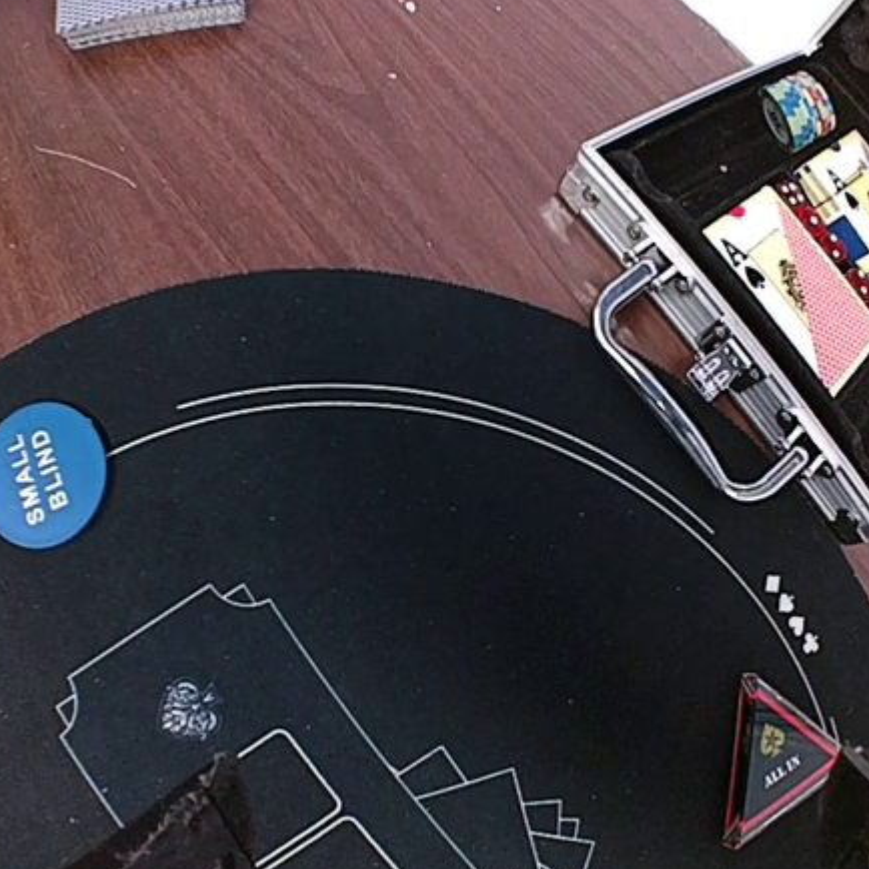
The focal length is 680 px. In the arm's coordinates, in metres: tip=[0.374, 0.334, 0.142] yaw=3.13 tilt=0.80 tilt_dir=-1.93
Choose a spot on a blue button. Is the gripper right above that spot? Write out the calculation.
Blue button: at (45, 463)
Where the gripper would land: (415, 730)
Offset right in the picture ≈ -0.130 m
Offset up in the picture ≈ 0.076 m
Picture right, in the arm's axes = (cos(yaw), sin(yaw)) = (cos(3.13), sin(3.13)) = (-1.000, 0.012)
Picture up, in the arm's axes = (-sin(yaw), cos(yaw)) = (-0.012, -1.000)
Move = offset right · picture right + offset up · picture up = -0.130 · (-1.000, 0.012) + 0.076 · (-0.012, -1.000) = (0.129, -0.078) m
Target = tip + move = (0.374, 0.334) + (0.129, -0.078) = (0.503, 0.256) m
Length of the move = √(0.129² + (-0.078)²) = 0.151 m
Lined up (within 0.02 m)? 0.151 ≥ 0.02, so no
